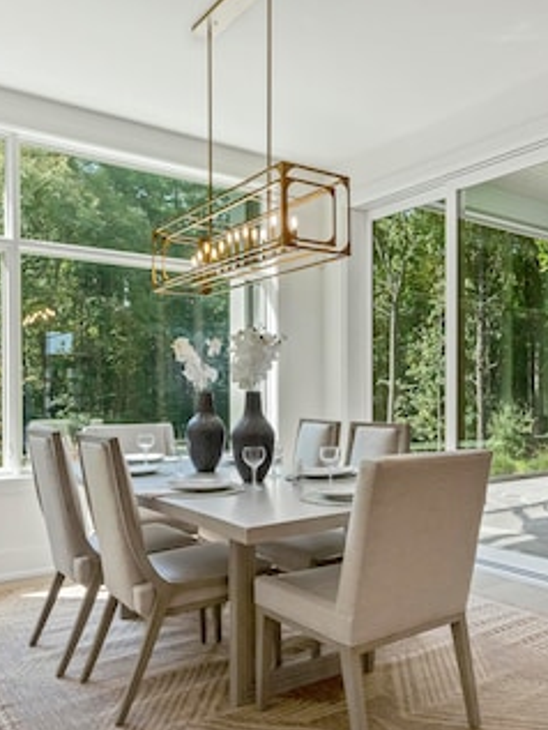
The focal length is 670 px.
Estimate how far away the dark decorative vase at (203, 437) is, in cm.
308.6
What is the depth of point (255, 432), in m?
2.916
